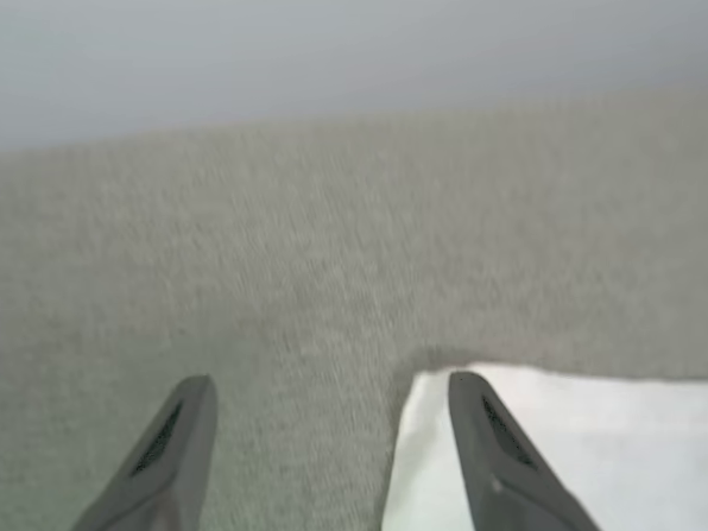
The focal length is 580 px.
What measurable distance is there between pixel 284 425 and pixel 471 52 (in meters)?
0.330

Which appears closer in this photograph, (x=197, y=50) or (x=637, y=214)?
(x=637, y=214)

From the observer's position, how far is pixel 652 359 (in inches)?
8.32

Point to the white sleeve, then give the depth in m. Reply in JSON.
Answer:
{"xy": [655, 487], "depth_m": 0.185}

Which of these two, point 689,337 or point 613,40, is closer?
point 689,337

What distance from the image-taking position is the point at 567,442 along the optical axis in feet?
0.605

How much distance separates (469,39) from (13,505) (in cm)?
37.6

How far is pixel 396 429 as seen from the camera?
180mm

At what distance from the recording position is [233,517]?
16.0 cm

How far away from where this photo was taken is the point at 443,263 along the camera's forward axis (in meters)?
0.215

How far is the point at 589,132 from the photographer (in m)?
0.266

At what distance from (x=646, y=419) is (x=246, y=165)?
0.553ft

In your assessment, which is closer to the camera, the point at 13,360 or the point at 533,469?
the point at 533,469

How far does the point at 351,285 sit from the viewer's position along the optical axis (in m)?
0.202

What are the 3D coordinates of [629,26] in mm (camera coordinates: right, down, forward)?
(195, -168, 431)

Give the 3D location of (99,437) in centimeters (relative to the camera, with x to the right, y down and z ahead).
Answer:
(-7.4, 5.0, 16.3)

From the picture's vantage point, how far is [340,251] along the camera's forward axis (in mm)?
209

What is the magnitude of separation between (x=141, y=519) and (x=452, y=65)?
1.336 ft
